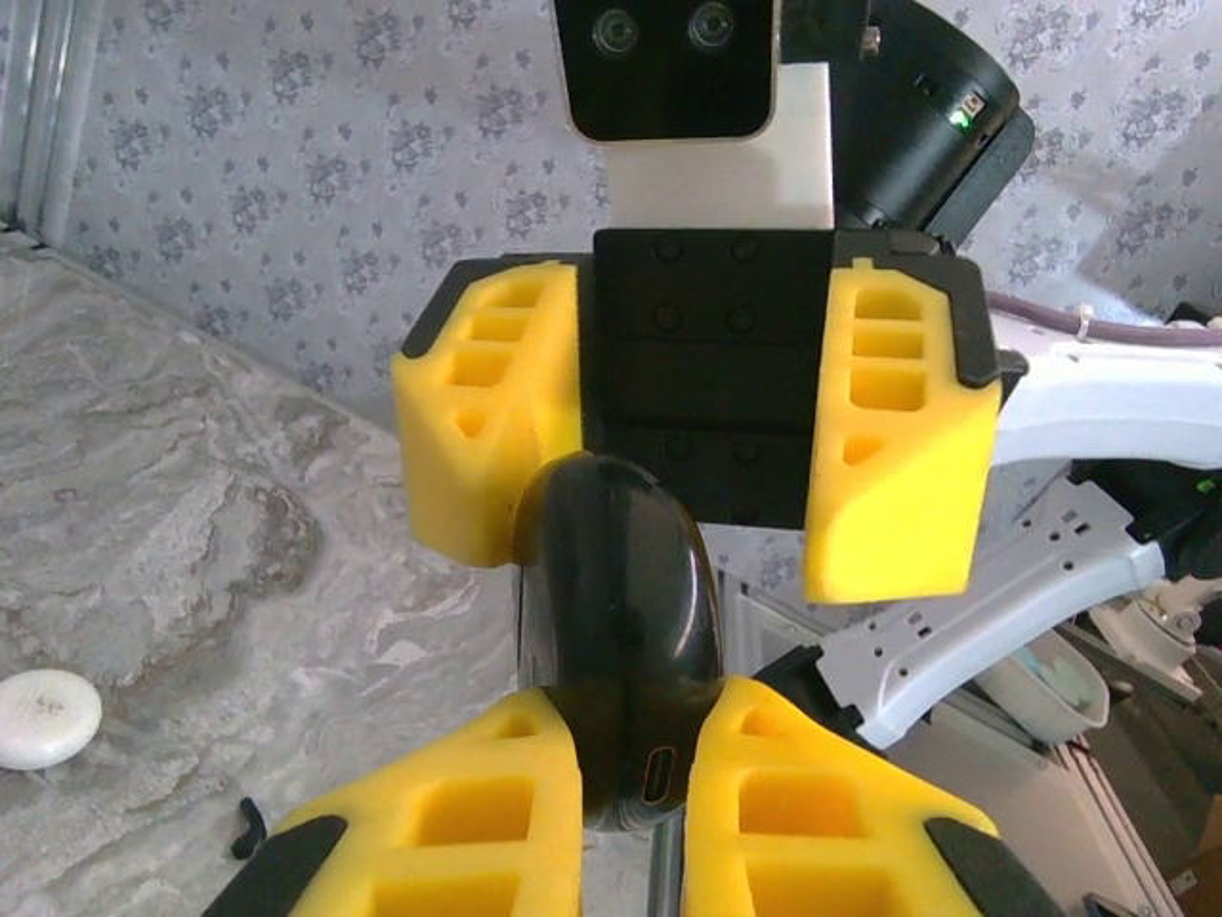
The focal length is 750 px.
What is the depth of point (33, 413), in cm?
50.8
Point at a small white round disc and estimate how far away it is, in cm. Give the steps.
Position in the image: (48, 707)
Edge pixels: (50, 669), (50, 765)
Size in pixels = 765 − 669 = 96 px
Real size ≈ 4.5 cm
Distance from the camera = focal length × real size ÷ size in pixels = 750 × 4.5 ÷ 96 = 35.2 cm
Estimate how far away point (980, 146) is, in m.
0.217
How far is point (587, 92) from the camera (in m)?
0.153
